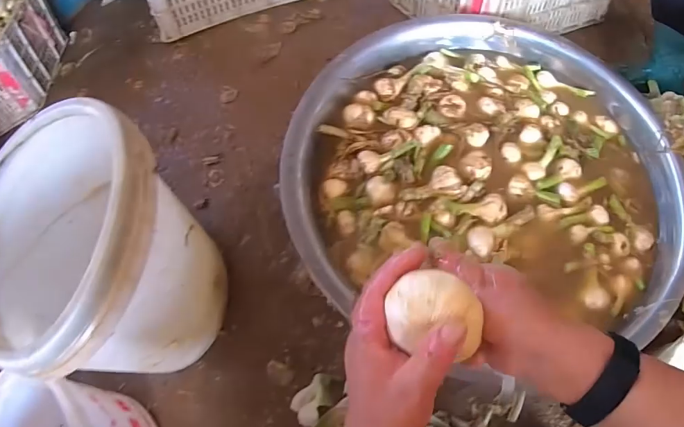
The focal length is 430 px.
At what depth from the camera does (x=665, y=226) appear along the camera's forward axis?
57.4 cm

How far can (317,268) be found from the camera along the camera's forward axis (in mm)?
537

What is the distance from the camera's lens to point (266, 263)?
729mm

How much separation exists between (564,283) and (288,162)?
1.464 ft

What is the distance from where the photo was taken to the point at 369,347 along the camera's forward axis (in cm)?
24.4

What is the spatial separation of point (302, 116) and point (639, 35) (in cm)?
93.4

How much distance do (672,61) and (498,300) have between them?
2.903 feet

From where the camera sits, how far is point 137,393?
0.668 meters

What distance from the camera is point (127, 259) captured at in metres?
0.373

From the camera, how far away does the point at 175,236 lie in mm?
501

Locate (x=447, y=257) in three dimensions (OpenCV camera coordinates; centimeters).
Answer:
(7.3, 3.0, 28.8)

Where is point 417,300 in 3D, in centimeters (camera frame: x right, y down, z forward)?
(4.3, 5.0, 23.8)

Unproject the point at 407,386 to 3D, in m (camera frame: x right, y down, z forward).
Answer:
(0.035, 0.097, 0.227)

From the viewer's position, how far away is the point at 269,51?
960 millimetres

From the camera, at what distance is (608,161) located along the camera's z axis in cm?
64.5
